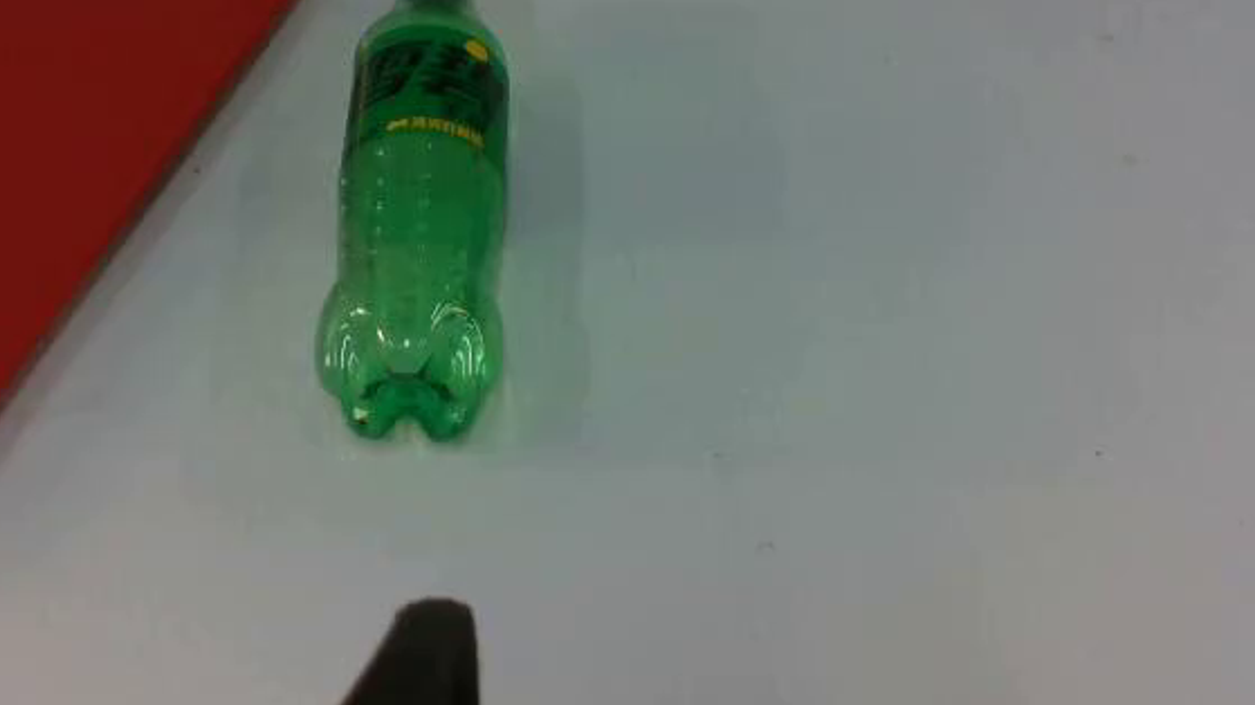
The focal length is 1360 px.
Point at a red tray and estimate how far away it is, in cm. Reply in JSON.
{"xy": [48, 1], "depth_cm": 62.6}
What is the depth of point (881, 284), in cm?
50.9
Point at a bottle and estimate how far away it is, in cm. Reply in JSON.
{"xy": [411, 342], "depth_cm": 44.0}
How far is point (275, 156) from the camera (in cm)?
56.1
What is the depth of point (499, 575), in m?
0.43
